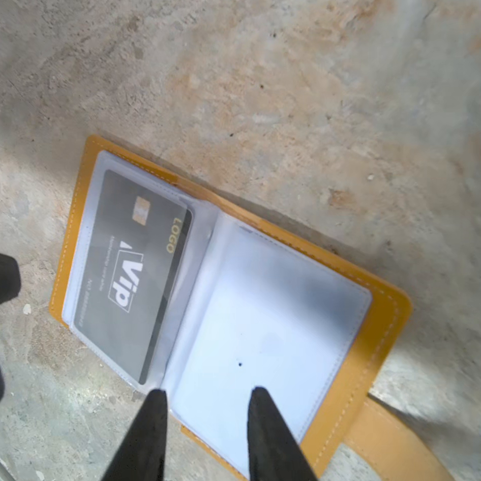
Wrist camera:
[INFO] range to the black card: 17.2 centimetres
[INFO] the black card tip-to-tip length: 9.1 centimetres
